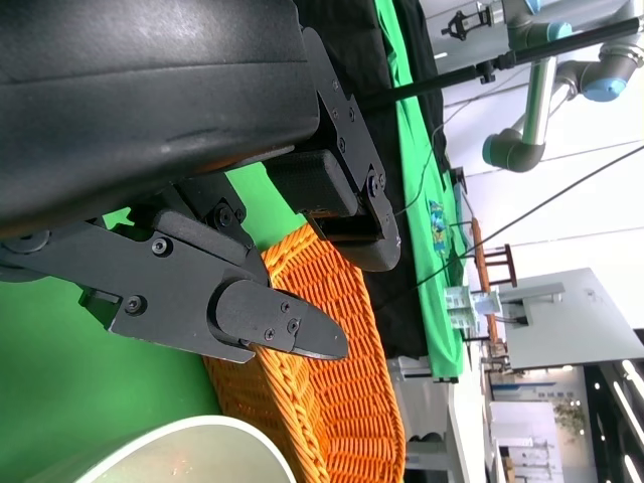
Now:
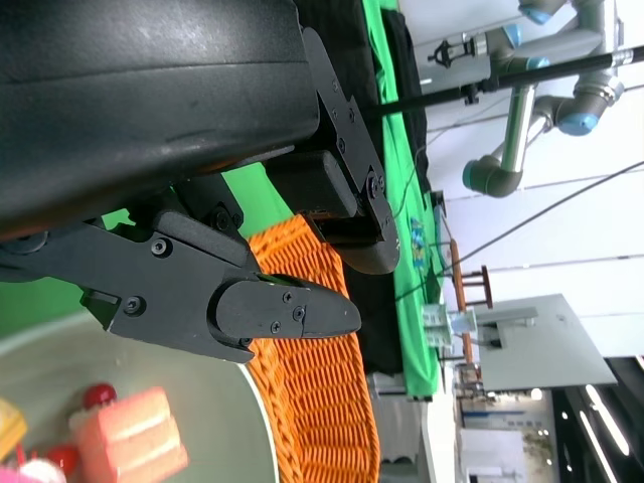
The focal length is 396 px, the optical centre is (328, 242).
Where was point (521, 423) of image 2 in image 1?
[552, 394]
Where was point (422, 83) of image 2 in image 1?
[436, 57]
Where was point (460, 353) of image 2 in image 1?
[485, 333]
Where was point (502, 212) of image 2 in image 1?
[525, 186]
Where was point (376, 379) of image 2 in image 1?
[401, 363]
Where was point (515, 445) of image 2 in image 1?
[546, 416]
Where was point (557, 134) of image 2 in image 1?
[582, 101]
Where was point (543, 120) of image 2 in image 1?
[567, 87]
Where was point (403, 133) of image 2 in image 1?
[418, 114]
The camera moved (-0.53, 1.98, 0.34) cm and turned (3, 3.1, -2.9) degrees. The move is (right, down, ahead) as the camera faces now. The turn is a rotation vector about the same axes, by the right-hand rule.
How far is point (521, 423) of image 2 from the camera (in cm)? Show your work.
Match in image 1: (552, 394)
Lens distortion: small
Without the rotation = (552, 394) rotated by (-3, -3.1, 2.9) degrees = (521, 424)
Shift in y = 424 - 423 = 1 px, too small to triangulate
Estimated depth ≈ 531.7 cm
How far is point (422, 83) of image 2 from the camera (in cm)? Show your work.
Match in image 1: (436, 57)
Lens distortion: small
Without the rotation = (436, 57) rotated by (-3, -3.1, 2.9) degrees = (420, 89)
Shift in y = 89 - 83 = 6 px, too small to triangulate
Estimated depth ≈ 150.3 cm
